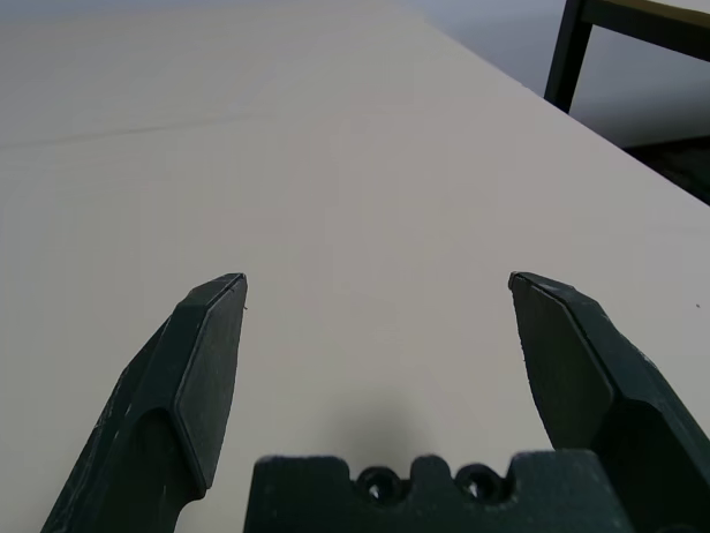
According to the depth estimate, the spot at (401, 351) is one hundred eighty-nine millimetres from the camera.
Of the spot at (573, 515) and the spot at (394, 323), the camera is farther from the spot at (394, 323).
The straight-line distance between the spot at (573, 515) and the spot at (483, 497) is eleven millimetres.
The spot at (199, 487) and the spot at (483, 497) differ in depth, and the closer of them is the spot at (483, 497).
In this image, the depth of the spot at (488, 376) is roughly one hundred seventy-eight millimetres.
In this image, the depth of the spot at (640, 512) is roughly seventy-five millimetres.
